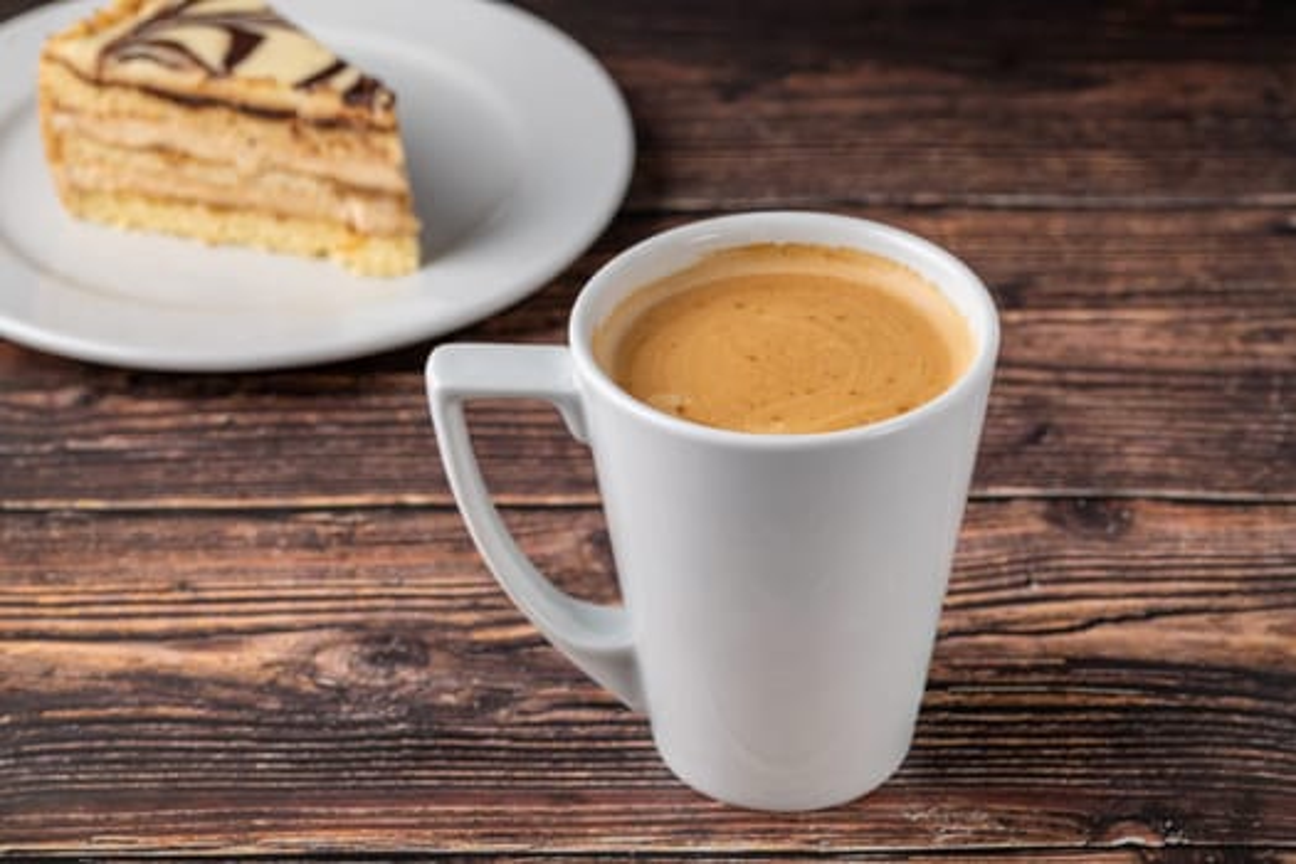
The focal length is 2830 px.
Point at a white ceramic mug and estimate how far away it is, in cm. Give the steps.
Location: (744, 539)
Edge pixels: (606, 267), (872, 786)
Apparent span = sqrt((872 - 606)**2 + (786 - 267)**2) = 583 px
True span ~ 11.5 cm
Depth = focal length * true span / apparent span = 2830 * 11.5 / 583 = 55.8 cm
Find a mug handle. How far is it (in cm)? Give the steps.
Location: (482, 517)
Edge pixels: (465, 344), (635, 709)
Apparent span = sqrt((635 - 465)**2 + (709 - 344)**2) = 403 px
True span ~ 8.2 cm
Depth = focal length * true span / apparent span = 2830 * 8.2 / 403 = 57.6 cm
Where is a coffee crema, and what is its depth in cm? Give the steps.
Location: (788, 339)
Edge pixels: (596, 344), (971, 339)
Apparent span = sqrt((971 - 596)**2 + (344 - 339)**2) = 375 px
True span ~ 7.5 cm
Depth = focal length * true span / apparent span = 2830 * 7.5 / 375 = 56.6 cm
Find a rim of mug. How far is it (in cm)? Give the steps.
Location: (776, 220)
Edge pixels: (569, 324), (998, 324)
Apparent span = 998 - 569 = 429 px
True span ~ 8.4 cm
Depth = focal length * true span / apparent span = 2830 * 8.4 / 429 = 55.4 cm
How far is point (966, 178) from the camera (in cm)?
83.7
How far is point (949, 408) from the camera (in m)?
0.529
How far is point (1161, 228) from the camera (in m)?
0.808
